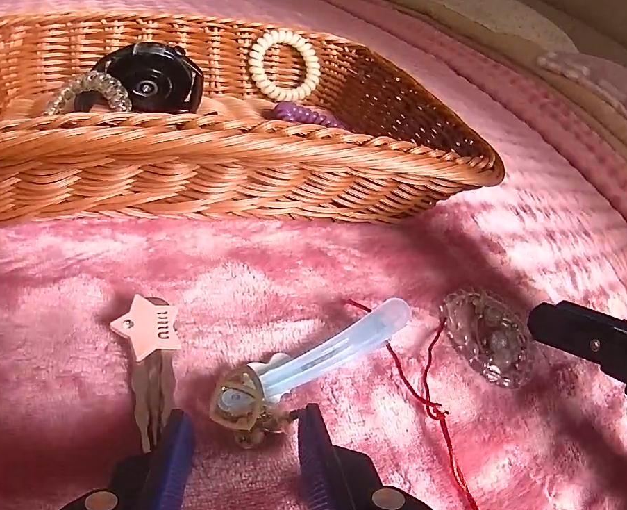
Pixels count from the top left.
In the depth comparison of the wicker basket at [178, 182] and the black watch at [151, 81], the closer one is the wicker basket.
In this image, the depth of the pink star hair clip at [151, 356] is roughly 125 millimeters.
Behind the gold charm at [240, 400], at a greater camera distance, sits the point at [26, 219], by 26 millimeters.
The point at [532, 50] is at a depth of 846 millimeters.
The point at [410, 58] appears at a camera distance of 705 millimeters.
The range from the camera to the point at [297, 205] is 202 millimeters.
